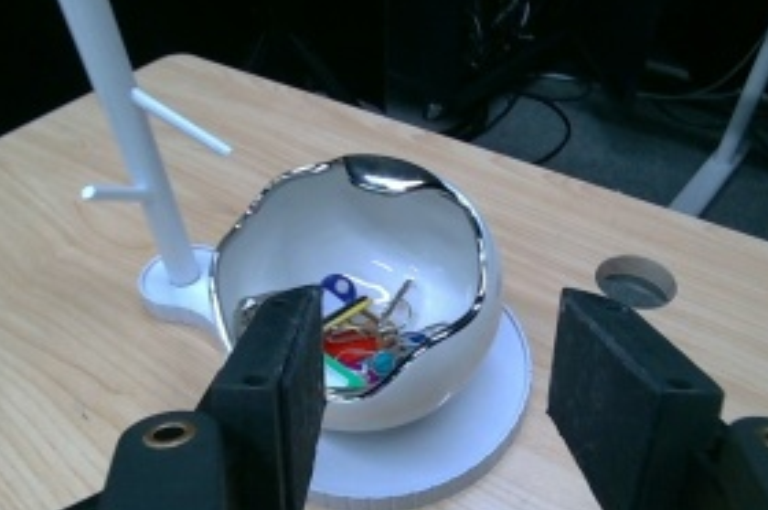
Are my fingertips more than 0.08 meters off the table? yes
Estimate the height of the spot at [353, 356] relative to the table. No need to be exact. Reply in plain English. Its height is 0.04 meters.
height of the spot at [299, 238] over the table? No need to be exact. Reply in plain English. It's 0.07 meters up.
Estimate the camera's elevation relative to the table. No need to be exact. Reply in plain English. The camera is at 0.27 meters.
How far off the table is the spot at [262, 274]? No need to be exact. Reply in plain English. Its height is 0.06 meters.
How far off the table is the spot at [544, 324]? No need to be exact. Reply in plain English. Its height is 0.00 meters.
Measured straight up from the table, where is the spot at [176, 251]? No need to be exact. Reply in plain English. Its height is 0.04 meters.
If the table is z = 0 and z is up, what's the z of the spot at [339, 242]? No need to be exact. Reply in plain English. It's 0.06 meters up.
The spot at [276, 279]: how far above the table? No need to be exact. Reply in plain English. Its height is 0.05 meters.
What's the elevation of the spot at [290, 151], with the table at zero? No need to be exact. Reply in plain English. Its height is 0.00 meters.
